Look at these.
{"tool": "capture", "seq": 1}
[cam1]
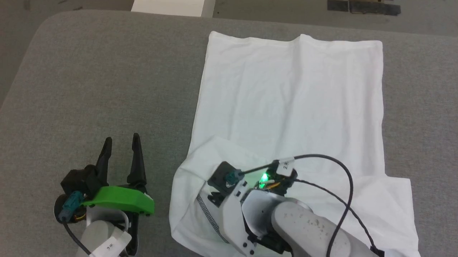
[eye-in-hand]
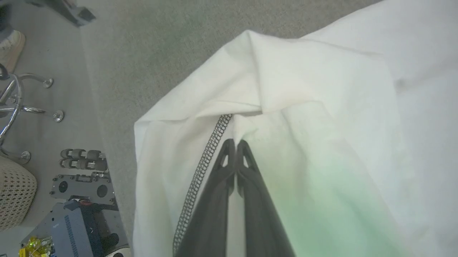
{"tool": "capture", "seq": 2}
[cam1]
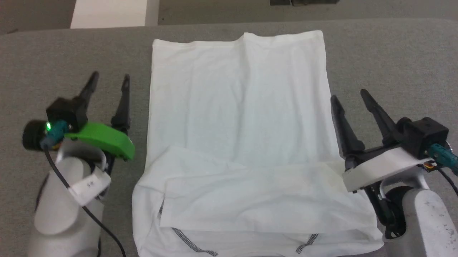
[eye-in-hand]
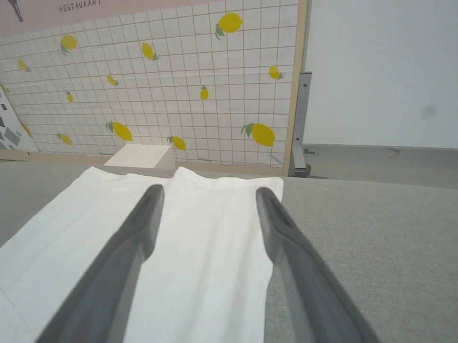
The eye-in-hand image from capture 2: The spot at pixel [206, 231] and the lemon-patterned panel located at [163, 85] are 69.1 cm apart.
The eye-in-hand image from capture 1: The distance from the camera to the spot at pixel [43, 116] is 93.2 cm.
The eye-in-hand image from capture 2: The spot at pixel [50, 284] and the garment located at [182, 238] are 15.1 cm apart.
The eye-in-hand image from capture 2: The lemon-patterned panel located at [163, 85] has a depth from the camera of 82.6 cm.
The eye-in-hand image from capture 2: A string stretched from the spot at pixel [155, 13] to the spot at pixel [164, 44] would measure 9.3 cm.
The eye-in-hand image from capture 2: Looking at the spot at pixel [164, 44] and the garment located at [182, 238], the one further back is the spot at pixel [164, 44].
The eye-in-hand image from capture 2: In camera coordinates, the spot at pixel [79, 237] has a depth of 28.3 cm.
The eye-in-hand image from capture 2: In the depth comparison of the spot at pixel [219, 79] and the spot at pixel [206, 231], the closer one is the spot at pixel [206, 231].
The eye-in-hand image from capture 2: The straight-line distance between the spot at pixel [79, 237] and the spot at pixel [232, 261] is 20.0 cm.
